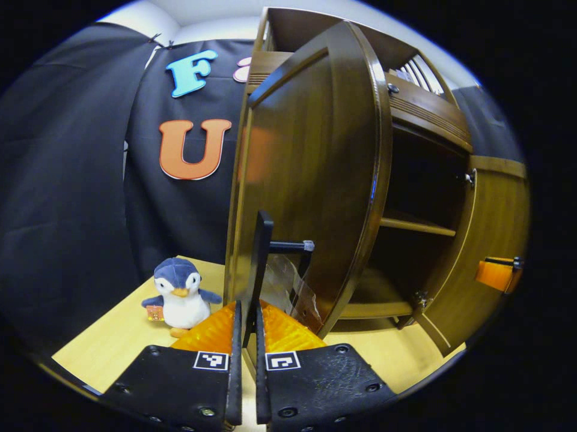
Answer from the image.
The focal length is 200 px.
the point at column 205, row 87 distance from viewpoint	21.8 inches.
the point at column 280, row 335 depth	3.4 inches.
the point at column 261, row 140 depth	8.6 inches.
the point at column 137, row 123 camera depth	19.5 inches.
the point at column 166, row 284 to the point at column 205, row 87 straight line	31.2 inches.
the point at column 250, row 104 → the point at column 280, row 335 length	11.8 inches.
